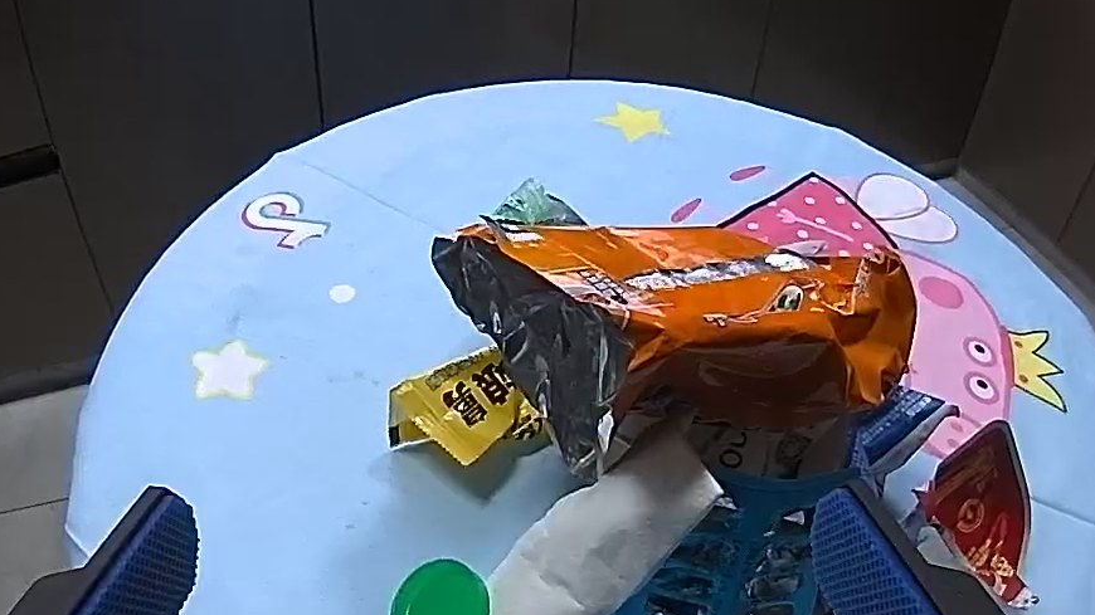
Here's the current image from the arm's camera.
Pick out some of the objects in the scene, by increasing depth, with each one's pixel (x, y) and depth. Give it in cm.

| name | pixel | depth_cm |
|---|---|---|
| orange snack bag | [593, 323] | 18.2 |
| red wrapper | [978, 497] | 27.0 |
| yellow wrapper | [467, 405] | 30.9 |

